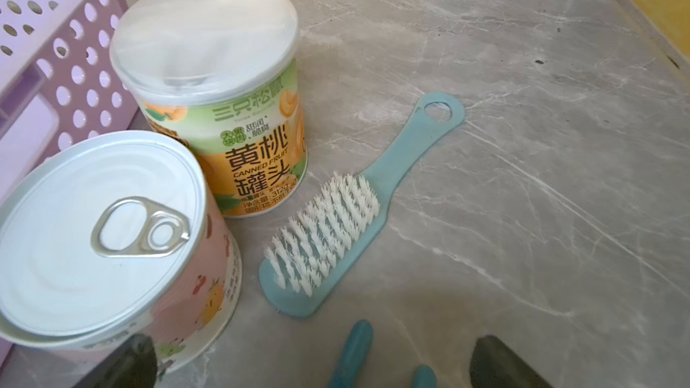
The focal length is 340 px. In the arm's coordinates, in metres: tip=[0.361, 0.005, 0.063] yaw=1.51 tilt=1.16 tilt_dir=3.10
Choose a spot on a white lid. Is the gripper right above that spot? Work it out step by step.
White lid: pixel (204, 39)
Spot straight below the gripper: (312, 387)
Error right in the picture ≈ -0.042 m
Error up in the picture ≈ 0.101 m
Picture right, in the arm's axes = (cos(yaw), sin(yaw)) = (cos(1.51), sin(1.51)) = (0.061, 0.998)
Picture up, in the arm's axes = (-sin(yaw), cos(yaw)) = (-0.998, 0.061)
Move = error right · picture right + error up · picture up = -0.042 · (0.061, 0.998) + 0.101 · (-0.998, 0.061) = (-0.103, -0.036) m
Goal = tip + move = (0.361, 0.005) + (-0.103, -0.036) = (0.258, -0.031) m
Length of the move = √((-0.103)² + (-0.036)²) = 0.109 m
Lined up (within 0.02 m)? 0.109 ≥ 0.02, so no
